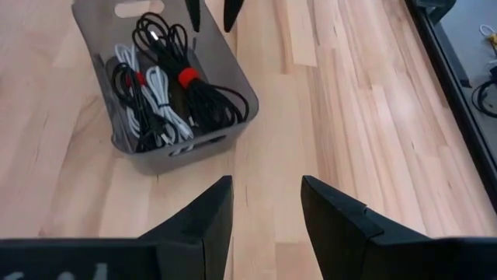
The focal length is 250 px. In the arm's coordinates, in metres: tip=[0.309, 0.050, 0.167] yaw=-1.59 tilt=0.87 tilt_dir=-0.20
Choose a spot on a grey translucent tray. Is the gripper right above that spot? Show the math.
Grey translucent tray: at (106, 29)
Where the gripper would land: (222, 239)
Gap right in the image ≈ -0.152 m
Gap up in the image ≈ 0.217 m
Image right, in the arm's axes = (cos(yaw), sin(yaw)) = (cos(-1.59), sin(-1.59)) = (-0.019, -1.000)
Image up, in the arm's axes = (-sin(yaw), cos(yaw)) = (1.000, -0.019)
Move = gap right × image right + gap up × image up = -0.152 × (-0.019, -1.000) + 0.217 × (1.000, -0.019) = (0.220, 0.148) m
Goal = tip + move = (0.309, 0.050) + (0.220, 0.148) = (0.529, 0.198) m
Length of the move = √(0.220² + 0.148²) = 0.265 m
Lined up (within 0.02 m)? 0.265 ≥ 0.02, so no
